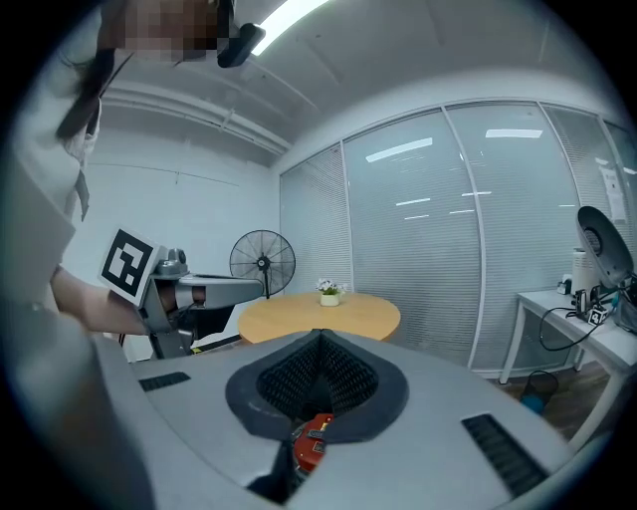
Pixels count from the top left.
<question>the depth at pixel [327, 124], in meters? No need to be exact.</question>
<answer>1.56</answer>
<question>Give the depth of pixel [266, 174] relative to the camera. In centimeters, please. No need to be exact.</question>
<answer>218</answer>
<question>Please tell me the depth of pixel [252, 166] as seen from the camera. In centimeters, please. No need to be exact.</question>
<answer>201</answer>
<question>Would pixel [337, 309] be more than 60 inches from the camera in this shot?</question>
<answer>no</answer>
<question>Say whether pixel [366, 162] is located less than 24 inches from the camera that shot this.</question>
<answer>no</answer>
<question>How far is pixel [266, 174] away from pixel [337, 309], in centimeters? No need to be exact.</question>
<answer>230</answer>
